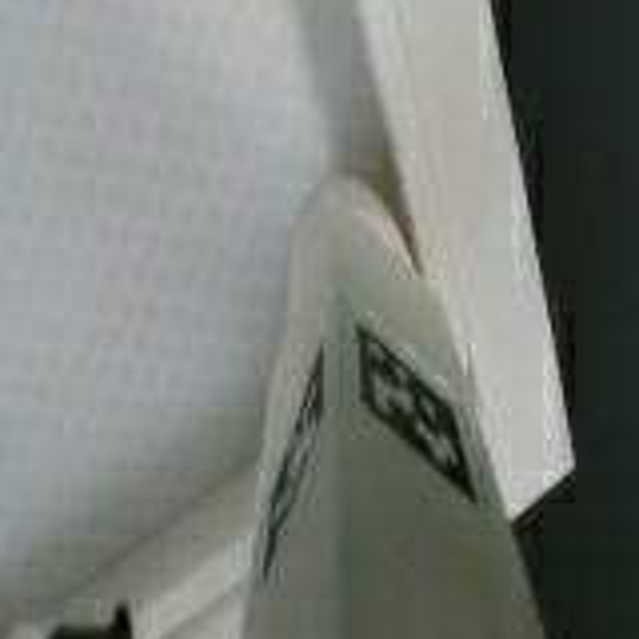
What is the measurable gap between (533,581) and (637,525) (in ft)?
0.12

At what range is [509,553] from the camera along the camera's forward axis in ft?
0.28

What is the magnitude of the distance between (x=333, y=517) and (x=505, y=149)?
0.10 meters

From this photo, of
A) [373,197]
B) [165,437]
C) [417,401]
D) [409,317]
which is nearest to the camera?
[417,401]

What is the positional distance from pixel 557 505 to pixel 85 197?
153mm

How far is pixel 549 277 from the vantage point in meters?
0.19

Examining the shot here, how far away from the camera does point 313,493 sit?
0.08 meters

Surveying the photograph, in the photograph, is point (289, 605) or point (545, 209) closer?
point (289, 605)

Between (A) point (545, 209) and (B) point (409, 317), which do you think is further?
(A) point (545, 209)

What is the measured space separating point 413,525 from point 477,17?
92 millimetres

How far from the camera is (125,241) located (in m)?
0.18

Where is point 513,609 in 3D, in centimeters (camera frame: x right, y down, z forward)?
(2.4, 2.0, 7.6)

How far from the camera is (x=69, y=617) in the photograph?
192mm

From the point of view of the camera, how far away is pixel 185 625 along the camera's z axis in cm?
16.9

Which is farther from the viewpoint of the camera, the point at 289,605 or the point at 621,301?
the point at 621,301

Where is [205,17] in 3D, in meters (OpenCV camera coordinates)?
(-0.030, -0.045, 0.171)

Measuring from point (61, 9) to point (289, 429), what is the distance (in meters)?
0.10

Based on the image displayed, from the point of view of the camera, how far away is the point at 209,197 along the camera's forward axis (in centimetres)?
18.0

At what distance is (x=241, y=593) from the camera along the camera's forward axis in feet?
0.55

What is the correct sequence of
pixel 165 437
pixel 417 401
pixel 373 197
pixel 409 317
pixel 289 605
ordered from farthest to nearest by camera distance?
pixel 165 437
pixel 373 197
pixel 409 317
pixel 417 401
pixel 289 605

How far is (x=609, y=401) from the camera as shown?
0.20 metres

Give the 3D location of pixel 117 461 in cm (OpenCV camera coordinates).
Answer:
(-6.0, 2.4, 19.2)
